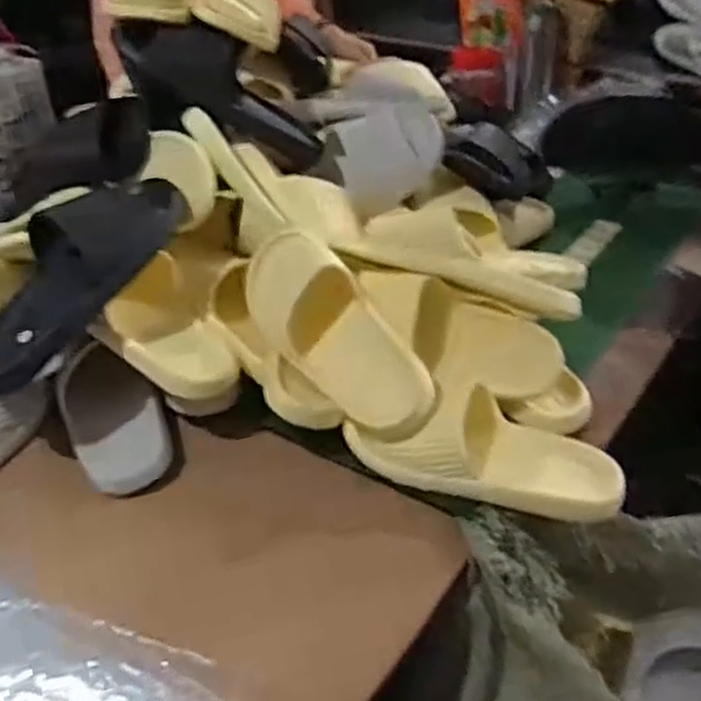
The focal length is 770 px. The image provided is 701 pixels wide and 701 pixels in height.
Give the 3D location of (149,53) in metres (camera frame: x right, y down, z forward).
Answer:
(-0.238, -0.351, 0.897)

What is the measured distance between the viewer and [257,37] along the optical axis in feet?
3.08

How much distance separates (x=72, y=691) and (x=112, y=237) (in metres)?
0.41

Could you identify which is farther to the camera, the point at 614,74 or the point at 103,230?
the point at 614,74

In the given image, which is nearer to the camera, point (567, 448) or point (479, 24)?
point (567, 448)

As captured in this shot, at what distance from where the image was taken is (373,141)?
0.97m

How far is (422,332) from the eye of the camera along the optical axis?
76.2cm

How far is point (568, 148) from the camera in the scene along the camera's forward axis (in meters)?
1.46

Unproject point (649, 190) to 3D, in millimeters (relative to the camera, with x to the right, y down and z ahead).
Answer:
(520, -278, 1339)

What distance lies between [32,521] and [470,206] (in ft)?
2.06

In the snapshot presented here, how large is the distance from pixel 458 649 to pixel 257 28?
735 millimetres

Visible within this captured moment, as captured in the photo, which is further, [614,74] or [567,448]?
[614,74]

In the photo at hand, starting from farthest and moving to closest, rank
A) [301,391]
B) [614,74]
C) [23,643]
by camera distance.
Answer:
1. [614,74]
2. [301,391]
3. [23,643]

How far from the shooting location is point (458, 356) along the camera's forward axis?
793mm

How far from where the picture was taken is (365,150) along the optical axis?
967 millimetres

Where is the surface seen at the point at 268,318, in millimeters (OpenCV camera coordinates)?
(-86, -34, 801)

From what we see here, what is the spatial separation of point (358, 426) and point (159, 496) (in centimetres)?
24.4

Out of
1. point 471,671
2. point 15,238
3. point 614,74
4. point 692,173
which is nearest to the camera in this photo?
point 471,671

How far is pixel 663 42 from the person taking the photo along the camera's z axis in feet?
4.90

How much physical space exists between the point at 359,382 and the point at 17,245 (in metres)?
0.43

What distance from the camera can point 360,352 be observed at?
28.95 inches

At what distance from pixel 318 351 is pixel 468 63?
1131 millimetres

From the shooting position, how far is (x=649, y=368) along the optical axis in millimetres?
881
